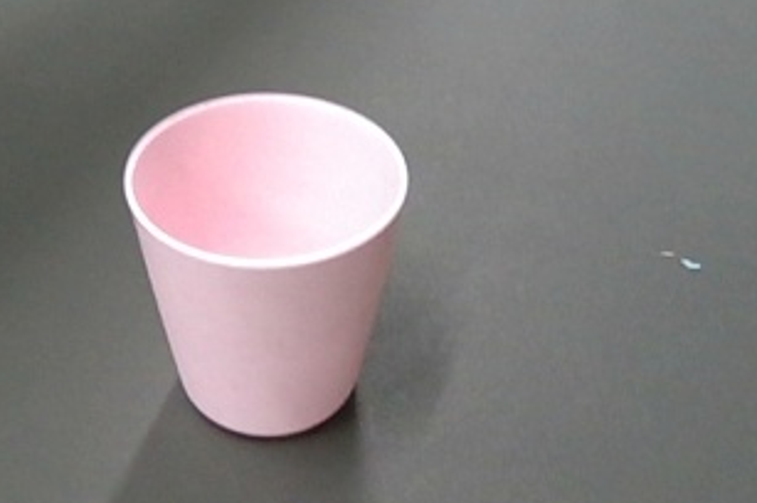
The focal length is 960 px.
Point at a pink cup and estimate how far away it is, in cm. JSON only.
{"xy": [267, 198], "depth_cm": 29.6}
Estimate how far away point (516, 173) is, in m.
0.401
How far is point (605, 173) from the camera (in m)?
0.403
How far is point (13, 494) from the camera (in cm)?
27.3
